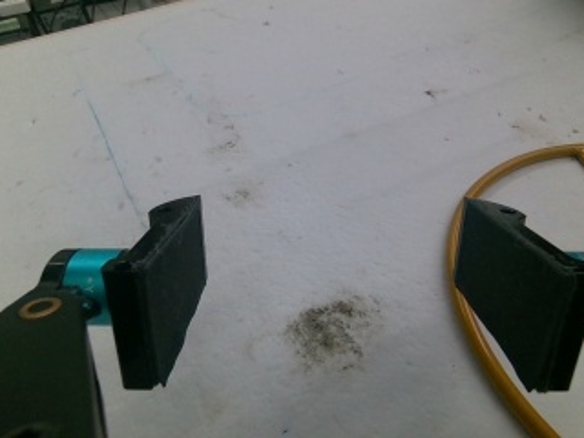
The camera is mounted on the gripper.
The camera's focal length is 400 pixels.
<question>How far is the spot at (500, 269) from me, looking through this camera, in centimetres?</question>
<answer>8.8 centimetres</answer>
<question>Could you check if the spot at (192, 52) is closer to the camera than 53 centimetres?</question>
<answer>yep</answer>
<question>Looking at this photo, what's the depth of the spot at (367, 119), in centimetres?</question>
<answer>23.0 centimetres</answer>
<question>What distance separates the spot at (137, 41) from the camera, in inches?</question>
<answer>12.8 inches</answer>
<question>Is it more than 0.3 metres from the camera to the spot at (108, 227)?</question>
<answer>nope</answer>
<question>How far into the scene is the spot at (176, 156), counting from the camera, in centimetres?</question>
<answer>21.5 centimetres</answer>
